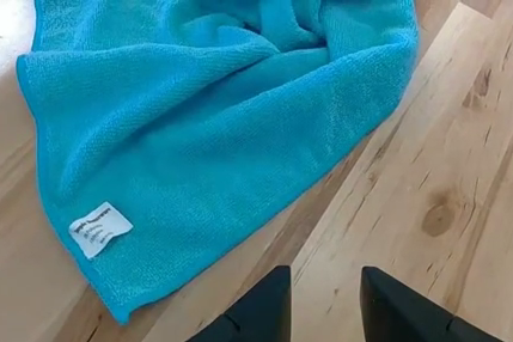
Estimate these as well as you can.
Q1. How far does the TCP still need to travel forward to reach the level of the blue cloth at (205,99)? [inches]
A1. 6 inches.

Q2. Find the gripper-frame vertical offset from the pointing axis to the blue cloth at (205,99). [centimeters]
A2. Up by 4 centimeters.

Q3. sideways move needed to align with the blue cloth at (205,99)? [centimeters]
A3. Left by 7 centimeters.

